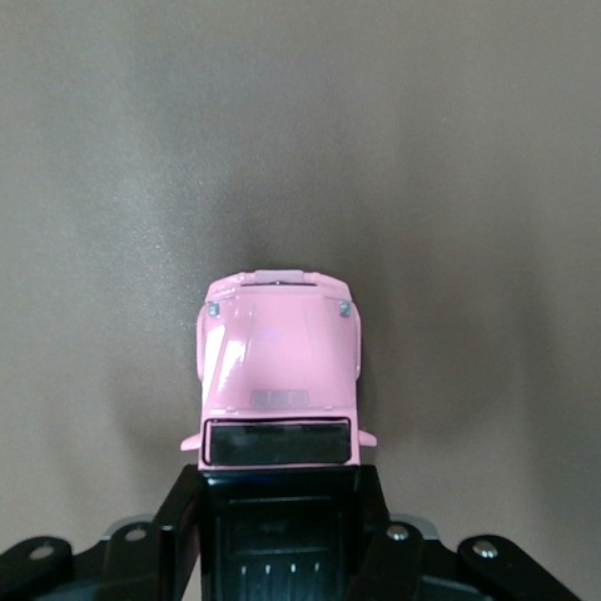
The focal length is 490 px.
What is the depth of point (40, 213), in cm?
16.5
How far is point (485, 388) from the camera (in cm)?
18.0
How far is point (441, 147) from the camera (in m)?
0.171
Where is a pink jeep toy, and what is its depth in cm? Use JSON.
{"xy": [278, 332], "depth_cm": 13.9}
